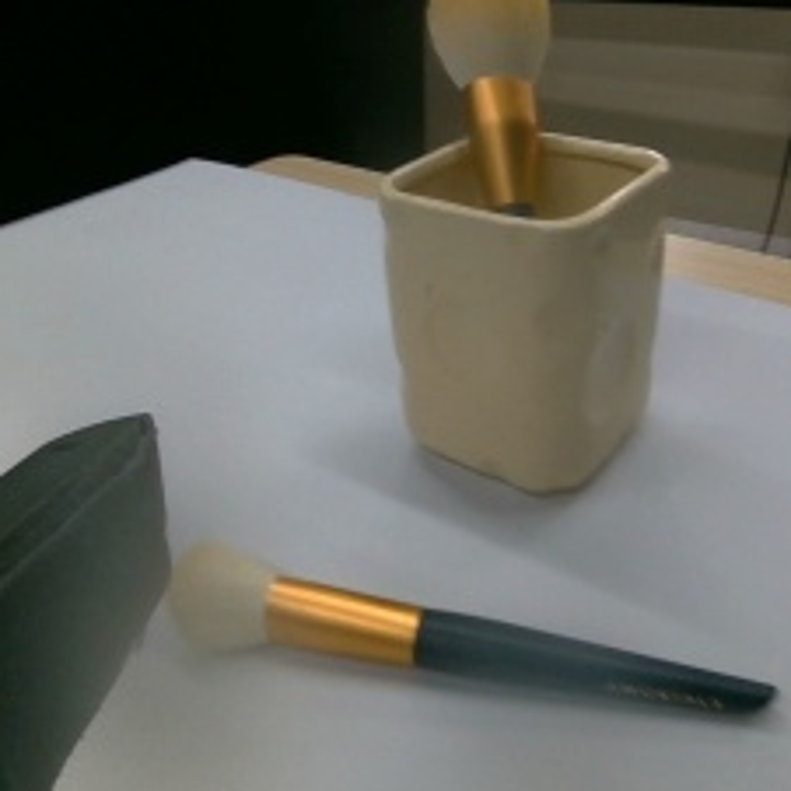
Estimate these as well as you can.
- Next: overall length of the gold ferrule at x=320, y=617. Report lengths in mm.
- About 45 mm
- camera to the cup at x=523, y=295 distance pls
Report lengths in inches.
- About 9.1 in
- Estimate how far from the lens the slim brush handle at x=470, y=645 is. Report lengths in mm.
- About 215 mm
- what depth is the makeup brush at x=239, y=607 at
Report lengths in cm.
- About 22.2 cm
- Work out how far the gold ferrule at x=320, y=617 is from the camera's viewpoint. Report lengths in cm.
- About 22.3 cm
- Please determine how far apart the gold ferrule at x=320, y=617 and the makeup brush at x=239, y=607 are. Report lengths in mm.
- About 24 mm
